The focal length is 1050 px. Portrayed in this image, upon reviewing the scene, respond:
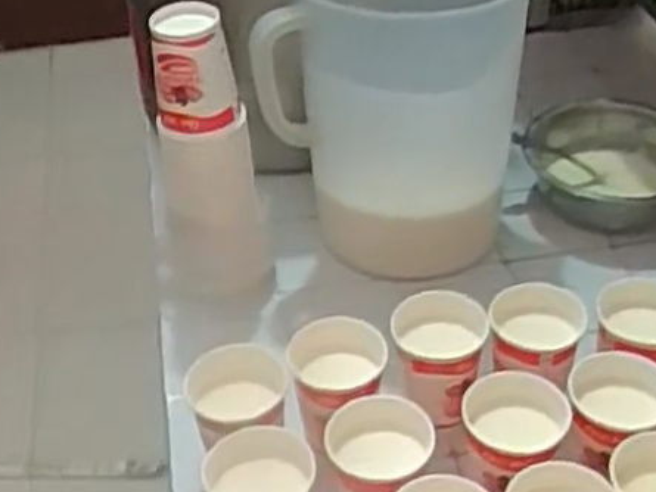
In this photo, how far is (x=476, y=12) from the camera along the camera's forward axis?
735 mm

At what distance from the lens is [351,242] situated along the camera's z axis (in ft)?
2.926

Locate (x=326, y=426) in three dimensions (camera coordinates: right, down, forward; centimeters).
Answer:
(-0.1, 11.9, 69.0)

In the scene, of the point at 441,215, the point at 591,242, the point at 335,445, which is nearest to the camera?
the point at 335,445

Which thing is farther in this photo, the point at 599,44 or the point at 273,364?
the point at 599,44

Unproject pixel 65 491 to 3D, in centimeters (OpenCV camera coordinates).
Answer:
(-42.2, 39.5, 170.2)

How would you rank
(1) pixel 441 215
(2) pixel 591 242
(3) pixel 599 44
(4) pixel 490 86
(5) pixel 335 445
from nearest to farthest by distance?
(5) pixel 335 445 → (4) pixel 490 86 → (1) pixel 441 215 → (2) pixel 591 242 → (3) pixel 599 44

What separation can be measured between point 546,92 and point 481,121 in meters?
0.558

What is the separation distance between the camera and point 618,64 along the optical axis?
4.250ft

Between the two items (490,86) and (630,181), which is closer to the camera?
(490,86)

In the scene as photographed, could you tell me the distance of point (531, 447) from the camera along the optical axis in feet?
2.163

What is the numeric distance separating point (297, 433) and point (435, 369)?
0.112m

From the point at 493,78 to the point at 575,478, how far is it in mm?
299

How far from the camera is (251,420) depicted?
0.687 metres

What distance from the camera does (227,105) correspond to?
78.1 centimetres

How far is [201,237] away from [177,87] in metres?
0.143

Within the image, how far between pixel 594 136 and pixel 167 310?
1.488ft

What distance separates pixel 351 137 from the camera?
83.0 centimetres

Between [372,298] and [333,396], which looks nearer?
[333,396]

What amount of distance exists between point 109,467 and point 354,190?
3.394 ft

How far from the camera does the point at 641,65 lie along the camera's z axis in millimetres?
1299

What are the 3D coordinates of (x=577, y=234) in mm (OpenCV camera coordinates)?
(228, -10, 949)

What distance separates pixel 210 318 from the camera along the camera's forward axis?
878mm
